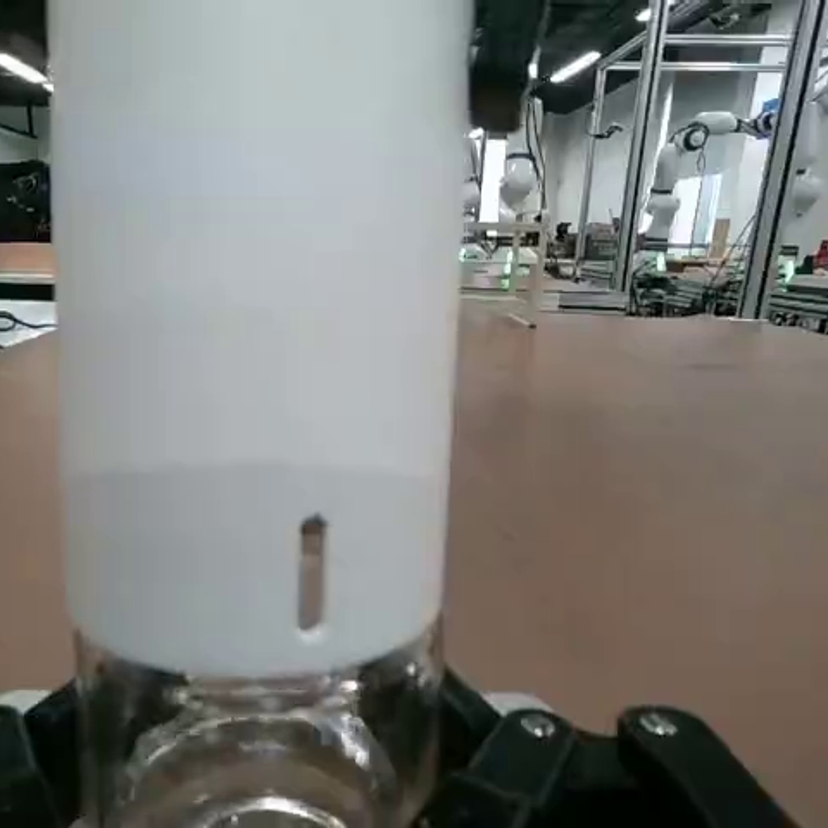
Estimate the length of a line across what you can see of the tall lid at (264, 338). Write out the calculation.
Actual size: about 5.4 cm
Opposite edges: (59, 338), (454, 338)
Apparent size = 454 - 59 = 395 px
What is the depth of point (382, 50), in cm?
7.7
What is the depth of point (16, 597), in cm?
24.7
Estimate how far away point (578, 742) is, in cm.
9.6
